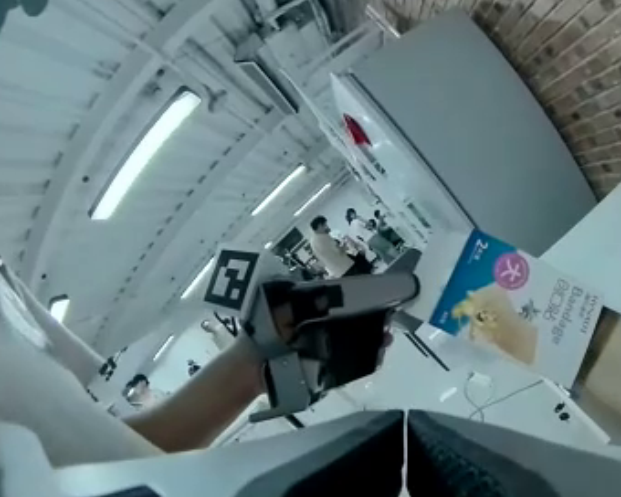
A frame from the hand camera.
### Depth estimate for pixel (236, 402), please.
It's roughly 0.251 meters from the lens.

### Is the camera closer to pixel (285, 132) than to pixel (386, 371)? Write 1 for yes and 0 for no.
0

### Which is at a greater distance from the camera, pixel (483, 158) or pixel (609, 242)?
Pixel (483, 158) is the more distant one.

